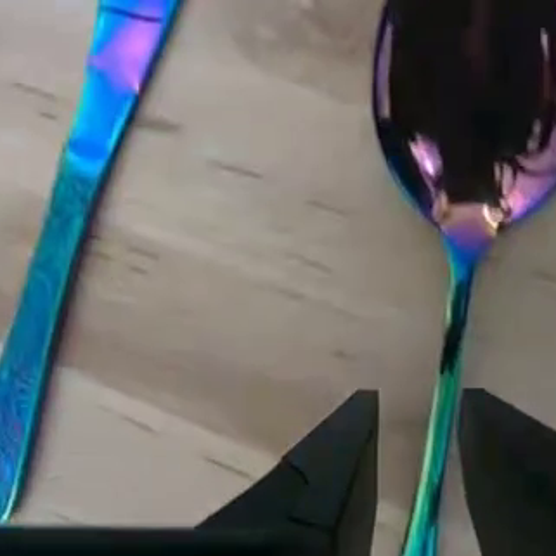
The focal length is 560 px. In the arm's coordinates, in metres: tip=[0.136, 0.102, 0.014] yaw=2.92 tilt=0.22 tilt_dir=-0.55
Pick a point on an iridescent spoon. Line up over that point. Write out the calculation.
Iridescent spoon: pixel (492, 66)
Where the gripper would land: (430, 361)
Gap right in the picture ≈ 0.010 m
Gap up in the picture ≈ 0.064 m
Picture right, in the arm's axes = (cos(yaw), sin(yaw)) = (cos(2.92), sin(2.92)) = (-0.976, 0.220)
Picture up, in the arm's axes = (-sin(yaw), cos(yaw)) = (-0.220, -0.976)
Move = gap right × picture right + gap up × picture up = 0.010 × (-0.976, 0.220) + 0.064 × (-0.220, -0.976) = (-0.024, -0.060) m
Goal = tip + move = (0.136, 0.102) + (-0.024, -0.060) = (0.112, 0.042) m
Distance to move = √((-0.024)² + (-0.060)²) = 0.065 m
Already lined up (within 0.02 m)? 0.065 ≥ 0.02, so no
